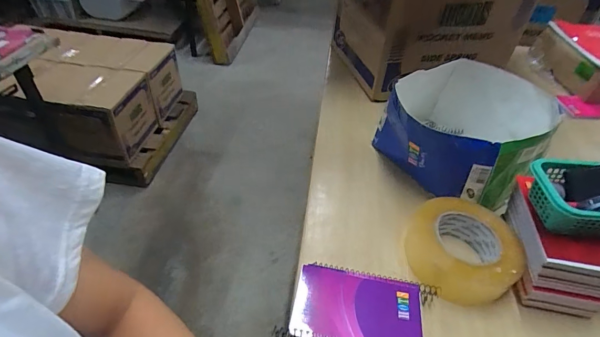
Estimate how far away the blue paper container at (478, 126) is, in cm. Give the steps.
Edge pixels: (393, 83), (542, 157)
Actual size ≈ 26.5 cm
Apparent size = √((542 − 393)² + (157 − 83)²) = 166 px
Focal length ≈ 360 px
Depth = focal length × actual size ÷ apparent size = 360 × 26.5 ÷ 166 = 57.5 cm
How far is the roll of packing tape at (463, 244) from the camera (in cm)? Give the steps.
Edge pixels: (404, 250), (524, 251)
Actual size ≈ 15.3 cm
Apparent size = √((524 − 404)² + (251 − 250)²) = 120 px
Depth = focal length × actual size ÷ apparent size = 360 × 15.3 ÷ 120 = 45.9 cm
